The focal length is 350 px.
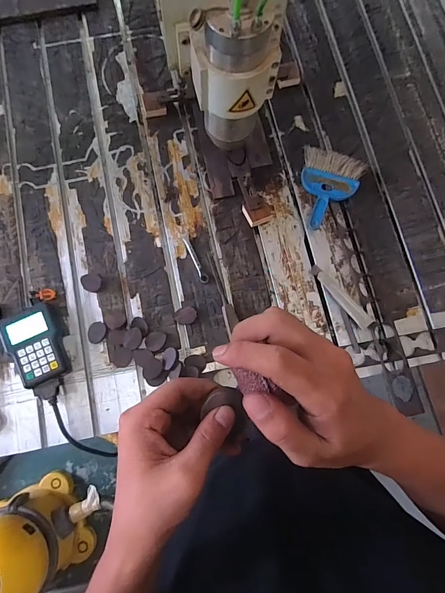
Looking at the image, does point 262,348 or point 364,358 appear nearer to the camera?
point 262,348

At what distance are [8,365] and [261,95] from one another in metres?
0.69

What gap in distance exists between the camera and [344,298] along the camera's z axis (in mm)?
723

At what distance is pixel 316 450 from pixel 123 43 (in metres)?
1.02

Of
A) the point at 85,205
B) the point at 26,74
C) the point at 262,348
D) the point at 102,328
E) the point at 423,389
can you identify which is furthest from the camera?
the point at 423,389

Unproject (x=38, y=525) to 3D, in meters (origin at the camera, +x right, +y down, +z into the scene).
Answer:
(-0.568, 0.708, 1.017)

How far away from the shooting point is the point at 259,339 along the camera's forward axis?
22.5 cm

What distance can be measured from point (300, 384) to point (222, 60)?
0.54m

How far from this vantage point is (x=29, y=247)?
73.2cm

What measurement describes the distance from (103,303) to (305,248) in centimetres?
44.4

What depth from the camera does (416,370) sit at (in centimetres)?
143.7

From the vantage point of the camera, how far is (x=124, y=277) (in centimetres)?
72.3

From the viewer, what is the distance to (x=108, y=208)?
76.3 centimetres

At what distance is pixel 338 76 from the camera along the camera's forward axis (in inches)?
33.79

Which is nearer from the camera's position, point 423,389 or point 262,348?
point 262,348

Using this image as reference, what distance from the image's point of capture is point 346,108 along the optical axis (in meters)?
0.84

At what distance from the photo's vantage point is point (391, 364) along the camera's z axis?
2.301 ft

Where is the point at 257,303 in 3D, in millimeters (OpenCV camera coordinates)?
(71, 15, 718)

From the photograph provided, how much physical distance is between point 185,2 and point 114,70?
15.70 inches

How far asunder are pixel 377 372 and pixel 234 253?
0.37 metres

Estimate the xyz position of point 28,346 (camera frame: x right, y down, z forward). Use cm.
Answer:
(-37.2, 9.8, 64.5)

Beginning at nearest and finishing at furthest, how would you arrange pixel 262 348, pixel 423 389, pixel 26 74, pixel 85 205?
pixel 262 348 < pixel 85 205 < pixel 26 74 < pixel 423 389

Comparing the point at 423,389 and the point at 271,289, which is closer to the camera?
the point at 271,289
